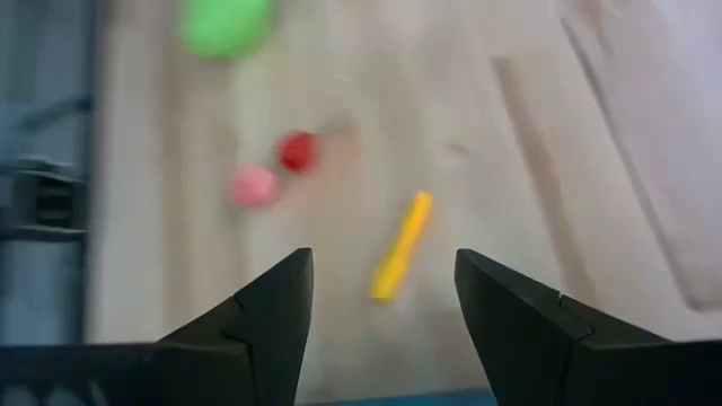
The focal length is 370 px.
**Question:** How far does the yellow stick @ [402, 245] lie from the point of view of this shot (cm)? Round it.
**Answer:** Maybe 20cm.

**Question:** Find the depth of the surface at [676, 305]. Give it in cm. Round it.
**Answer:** Around 16cm.

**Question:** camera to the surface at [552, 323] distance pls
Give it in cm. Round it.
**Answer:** Depth: 7cm.

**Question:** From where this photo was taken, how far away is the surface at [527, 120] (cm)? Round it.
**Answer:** I'd estimate 20cm.

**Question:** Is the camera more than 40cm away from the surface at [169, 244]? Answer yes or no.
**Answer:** No.

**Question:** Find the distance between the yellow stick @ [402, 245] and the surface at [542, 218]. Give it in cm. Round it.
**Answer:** Looks like 7cm.

